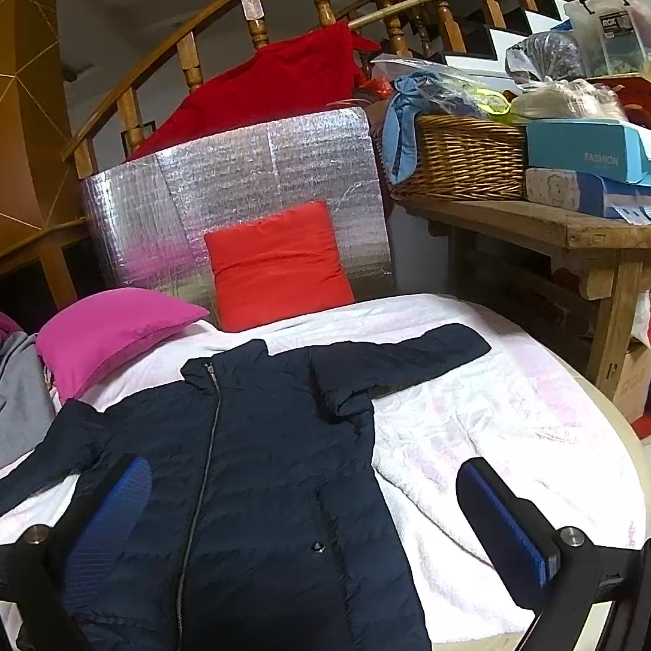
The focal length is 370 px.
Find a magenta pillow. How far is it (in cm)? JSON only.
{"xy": [109, 327], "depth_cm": 73.7}
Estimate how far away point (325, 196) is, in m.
1.111
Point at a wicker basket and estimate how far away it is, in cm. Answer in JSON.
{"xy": [472, 159], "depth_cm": 68.9}
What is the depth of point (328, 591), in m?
0.284
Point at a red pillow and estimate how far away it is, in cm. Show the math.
Location: (276, 268)
Endpoints: (215, 281), (337, 251)
Apparent size = sqrt((337 - 215)**2 + (281 - 251)**2) = 126 px
True size ~ 38.0 cm
Distance from the camera = focal length * true size / apparent size = 370 * 38.0 / 126 = 111.6 cm
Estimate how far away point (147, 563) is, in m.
0.338
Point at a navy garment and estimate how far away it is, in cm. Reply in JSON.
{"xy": [262, 579], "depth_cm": 30.5}
